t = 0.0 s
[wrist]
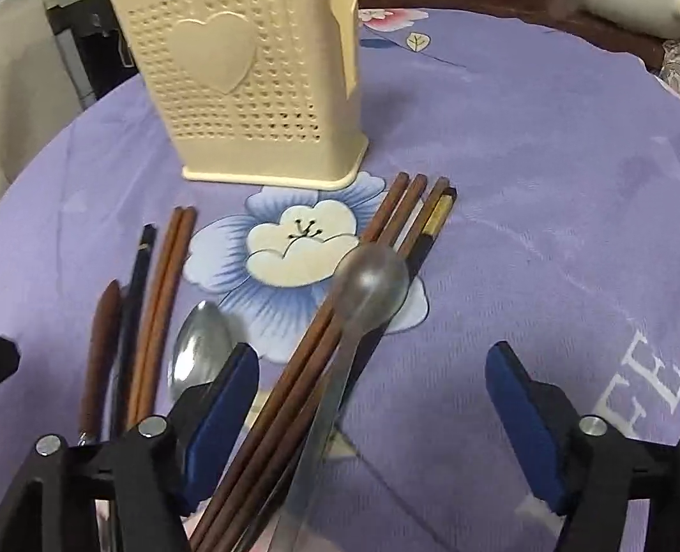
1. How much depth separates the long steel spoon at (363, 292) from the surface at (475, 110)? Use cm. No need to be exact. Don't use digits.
ten centimetres
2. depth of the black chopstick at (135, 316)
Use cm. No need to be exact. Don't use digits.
twenty centimetres
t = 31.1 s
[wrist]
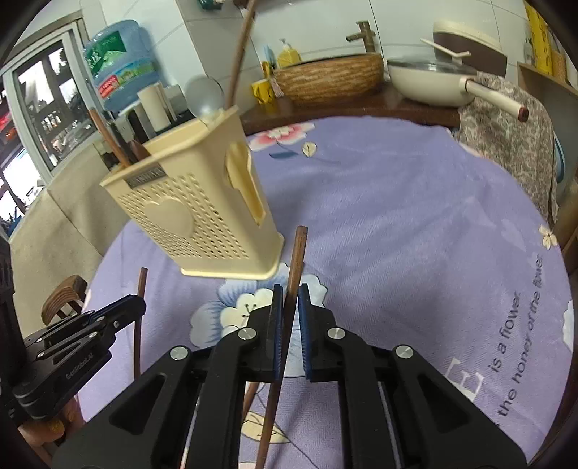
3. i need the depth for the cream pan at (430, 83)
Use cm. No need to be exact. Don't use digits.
thirty-seven centimetres
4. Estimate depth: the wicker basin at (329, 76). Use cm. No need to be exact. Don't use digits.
fifty centimetres
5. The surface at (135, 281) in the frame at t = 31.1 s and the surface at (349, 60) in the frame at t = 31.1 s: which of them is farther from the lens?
the surface at (349, 60) in the frame at t = 31.1 s
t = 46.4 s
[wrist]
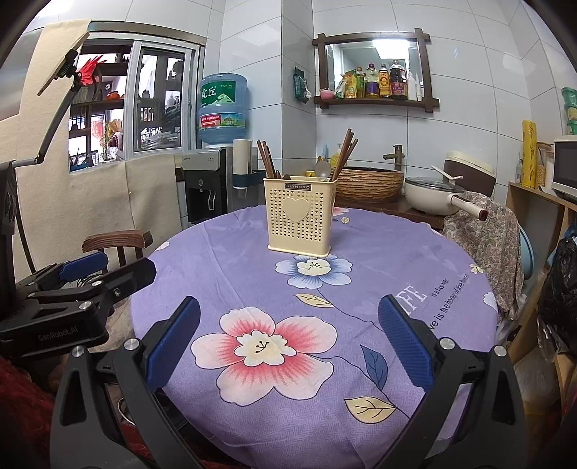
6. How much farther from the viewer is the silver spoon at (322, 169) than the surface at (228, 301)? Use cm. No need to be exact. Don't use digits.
fourteen centimetres
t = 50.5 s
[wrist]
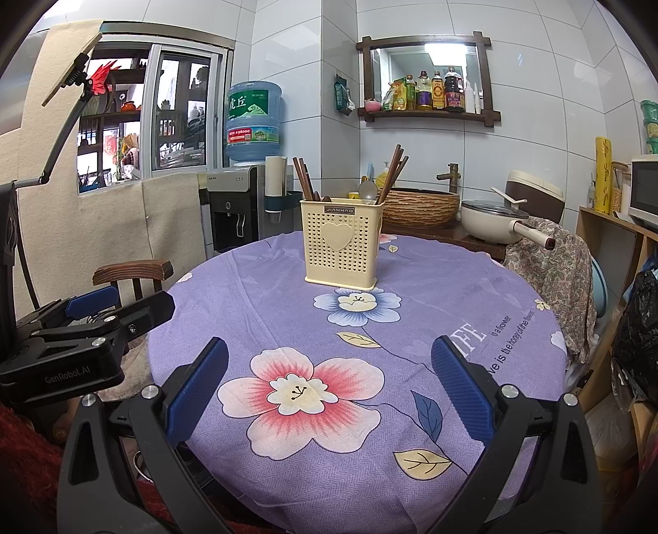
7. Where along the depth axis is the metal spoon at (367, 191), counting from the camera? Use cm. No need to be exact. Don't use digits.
forty-five centimetres
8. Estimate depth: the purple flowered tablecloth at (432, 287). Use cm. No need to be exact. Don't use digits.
forty-four centimetres
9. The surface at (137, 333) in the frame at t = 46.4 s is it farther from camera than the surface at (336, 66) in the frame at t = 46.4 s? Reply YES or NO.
NO
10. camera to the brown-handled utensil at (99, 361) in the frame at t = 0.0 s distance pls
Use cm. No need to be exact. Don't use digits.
eighteen centimetres
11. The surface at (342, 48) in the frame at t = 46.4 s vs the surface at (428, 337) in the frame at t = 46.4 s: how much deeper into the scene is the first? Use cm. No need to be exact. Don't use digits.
ninety-eight centimetres
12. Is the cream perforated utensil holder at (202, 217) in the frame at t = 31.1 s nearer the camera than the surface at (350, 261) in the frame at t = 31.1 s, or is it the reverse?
the cream perforated utensil holder at (202, 217) in the frame at t = 31.1 s
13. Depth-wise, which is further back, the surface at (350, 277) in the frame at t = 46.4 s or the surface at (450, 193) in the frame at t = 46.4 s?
the surface at (450, 193) in the frame at t = 46.4 s
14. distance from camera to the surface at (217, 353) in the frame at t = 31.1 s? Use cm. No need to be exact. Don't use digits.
six centimetres
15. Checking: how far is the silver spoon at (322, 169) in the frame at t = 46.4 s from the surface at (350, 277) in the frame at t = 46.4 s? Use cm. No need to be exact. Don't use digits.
twenty-three centimetres
